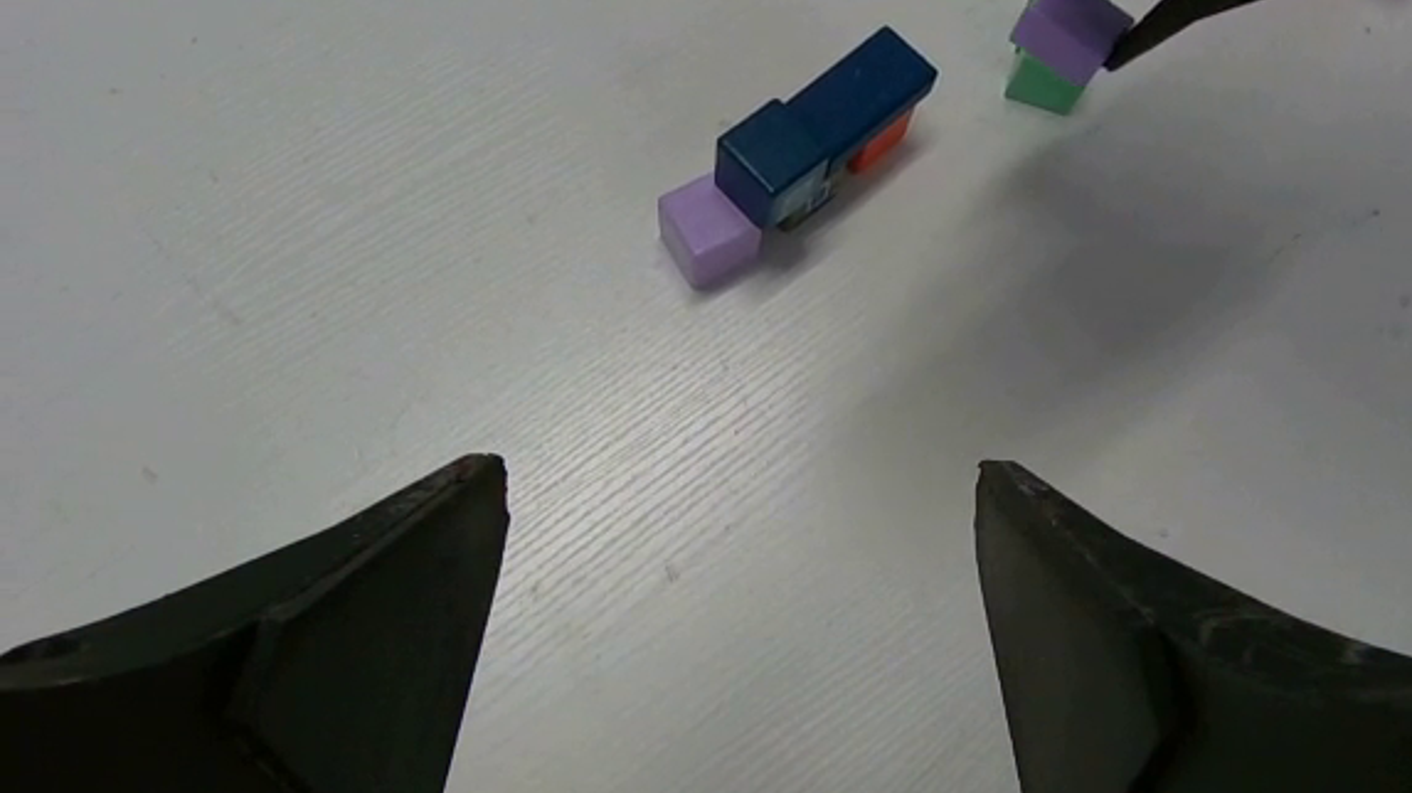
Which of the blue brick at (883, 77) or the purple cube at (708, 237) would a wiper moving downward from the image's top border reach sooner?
the blue brick

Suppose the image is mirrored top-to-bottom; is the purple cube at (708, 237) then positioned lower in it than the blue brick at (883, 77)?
no

